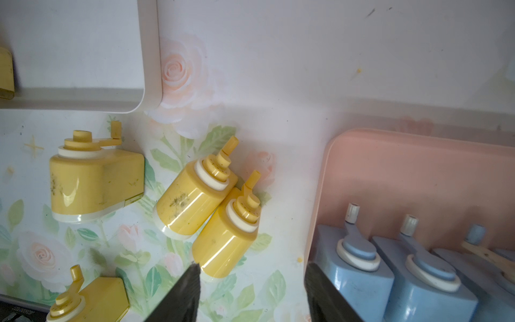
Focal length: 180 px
fingertips → the pink tray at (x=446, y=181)	0.24 m
fingertips to the yellow pencil sharpener at (x=97, y=177)	0.19 m
